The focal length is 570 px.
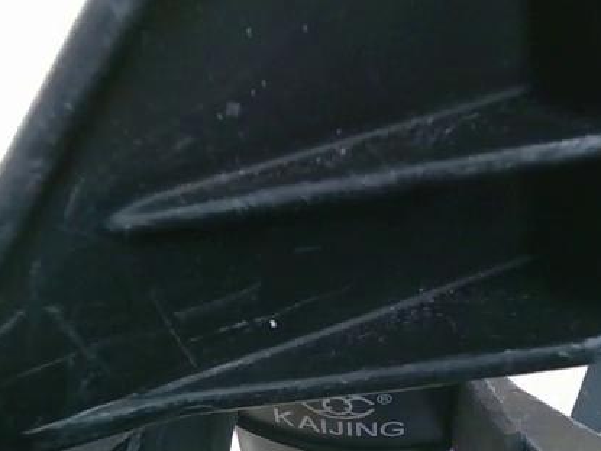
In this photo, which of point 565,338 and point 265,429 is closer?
point 565,338

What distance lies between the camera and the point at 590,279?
5.7 cm

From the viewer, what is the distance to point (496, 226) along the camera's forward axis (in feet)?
0.201

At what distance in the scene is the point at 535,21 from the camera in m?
0.051

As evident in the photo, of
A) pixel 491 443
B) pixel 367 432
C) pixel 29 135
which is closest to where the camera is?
pixel 29 135

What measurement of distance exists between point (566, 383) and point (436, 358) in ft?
1.092

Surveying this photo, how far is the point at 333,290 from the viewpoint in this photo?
62 mm

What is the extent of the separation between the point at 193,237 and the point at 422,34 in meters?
0.029

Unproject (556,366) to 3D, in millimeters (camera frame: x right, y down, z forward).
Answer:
(28, 15, 57)

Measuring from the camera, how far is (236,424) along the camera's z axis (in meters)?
0.131

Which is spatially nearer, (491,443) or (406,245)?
(406,245)

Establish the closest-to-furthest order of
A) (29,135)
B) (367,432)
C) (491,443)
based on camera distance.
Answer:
(29,135) → (491,443) → (367,432)

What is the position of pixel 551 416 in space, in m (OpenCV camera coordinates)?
(0.041, 0.031, 0.086)

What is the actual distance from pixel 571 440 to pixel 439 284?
0.036 m

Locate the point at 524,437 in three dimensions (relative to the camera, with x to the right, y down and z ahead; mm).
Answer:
(33, 31, 79)

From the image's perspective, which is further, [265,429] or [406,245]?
[265,429]

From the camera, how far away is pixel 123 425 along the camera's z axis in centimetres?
6.6

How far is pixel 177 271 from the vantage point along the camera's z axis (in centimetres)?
5.8

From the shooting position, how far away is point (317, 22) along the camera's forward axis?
50 millimetres

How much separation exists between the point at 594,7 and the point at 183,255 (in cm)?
4.3

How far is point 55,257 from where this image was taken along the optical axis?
0.181ft

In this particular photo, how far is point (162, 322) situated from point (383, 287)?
24 millimetres

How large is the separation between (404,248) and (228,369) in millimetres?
24
